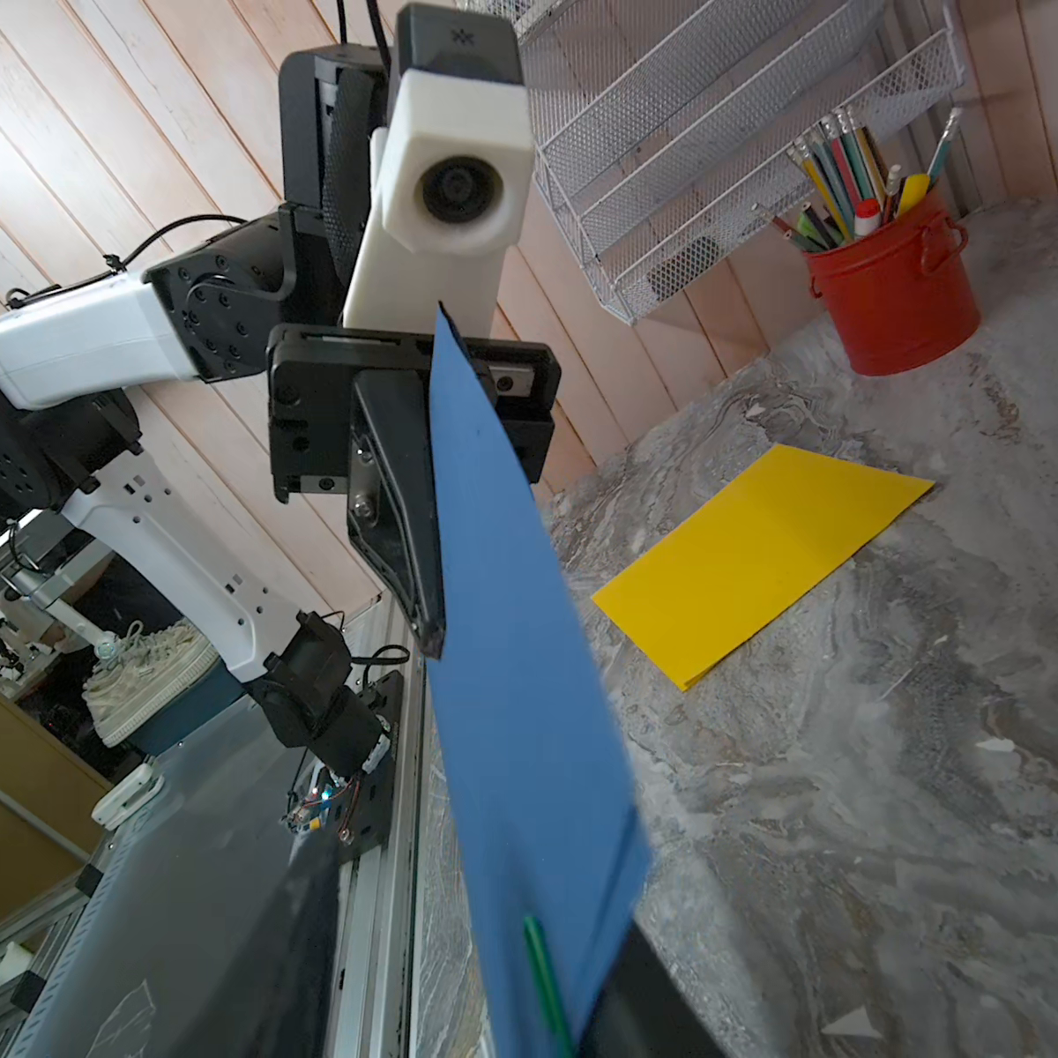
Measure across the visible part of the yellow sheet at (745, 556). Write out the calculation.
True size ≈ 21.8 cm
Edges: (638, 645), (856, 465)
Apparent size = sqrt((856 - 638)^2 + (645 - 465)^2) = 283 px
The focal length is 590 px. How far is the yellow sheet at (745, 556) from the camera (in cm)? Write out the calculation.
Distance from the camera = focal length * true size / apparent size = 590 * 21.8 / 283 = 45.4 cm
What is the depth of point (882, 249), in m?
0.467
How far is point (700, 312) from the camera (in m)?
0.676
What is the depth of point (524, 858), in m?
0.079
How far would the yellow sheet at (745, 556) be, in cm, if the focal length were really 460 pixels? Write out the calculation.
Distance from the camera = focal length * true size / apparent size = 460 * 21.8 / 283 = 35.4 cm
